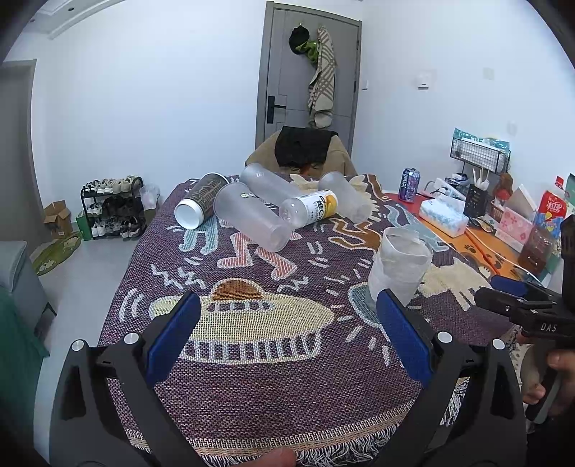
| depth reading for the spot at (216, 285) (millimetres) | 299 |
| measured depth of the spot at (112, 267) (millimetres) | 1284 |
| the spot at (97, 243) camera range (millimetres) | 1496 |
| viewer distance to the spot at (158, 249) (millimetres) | 336 |
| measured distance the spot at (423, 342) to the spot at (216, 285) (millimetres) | 283 |
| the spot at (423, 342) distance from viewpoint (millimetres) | 64 |
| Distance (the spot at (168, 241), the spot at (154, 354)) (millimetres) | 352 |
